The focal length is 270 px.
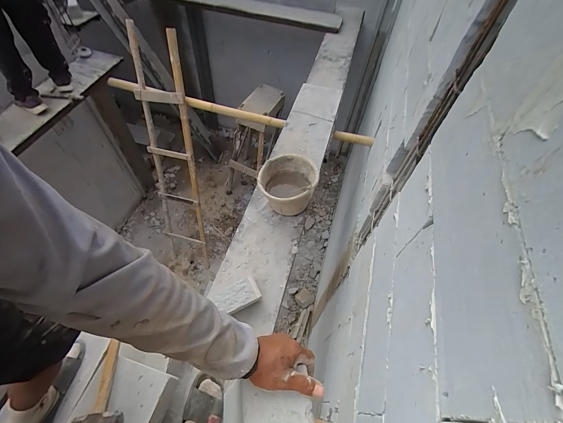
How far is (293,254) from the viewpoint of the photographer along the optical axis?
49.10 inches

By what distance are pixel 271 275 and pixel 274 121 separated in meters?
1.249

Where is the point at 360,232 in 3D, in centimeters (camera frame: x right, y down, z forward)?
(41.6, 11.1, 143.8)

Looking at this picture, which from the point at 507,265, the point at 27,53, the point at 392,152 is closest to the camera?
the point at 507,265

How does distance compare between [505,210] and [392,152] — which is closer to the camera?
[505,210]

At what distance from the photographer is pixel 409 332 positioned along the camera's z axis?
53.8 cm

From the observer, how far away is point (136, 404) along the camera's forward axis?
70.8cm

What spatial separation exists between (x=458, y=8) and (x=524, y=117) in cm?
74.3

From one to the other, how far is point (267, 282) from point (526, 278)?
0.961 m

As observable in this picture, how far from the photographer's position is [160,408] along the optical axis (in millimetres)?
734

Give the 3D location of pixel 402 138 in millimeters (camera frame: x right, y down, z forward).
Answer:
(463, -279, 1049)

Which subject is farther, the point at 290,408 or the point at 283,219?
the point at 283,219

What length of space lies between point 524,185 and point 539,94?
126 millimetres

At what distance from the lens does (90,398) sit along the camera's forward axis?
69.6 centimetres

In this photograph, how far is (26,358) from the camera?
53.3cm

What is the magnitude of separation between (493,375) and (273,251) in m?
0.976

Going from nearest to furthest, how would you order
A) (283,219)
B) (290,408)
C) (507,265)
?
(507,265)
(290,408)
(283,219)

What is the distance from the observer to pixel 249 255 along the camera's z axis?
4.088ft

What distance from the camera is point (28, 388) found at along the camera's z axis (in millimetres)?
657

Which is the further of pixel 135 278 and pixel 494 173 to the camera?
pixel 494 173

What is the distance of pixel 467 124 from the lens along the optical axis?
1.775 feet

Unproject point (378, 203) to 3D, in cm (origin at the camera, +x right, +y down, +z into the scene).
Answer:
(43.4, -3.5, 122.9)

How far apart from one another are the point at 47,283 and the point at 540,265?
0.456m
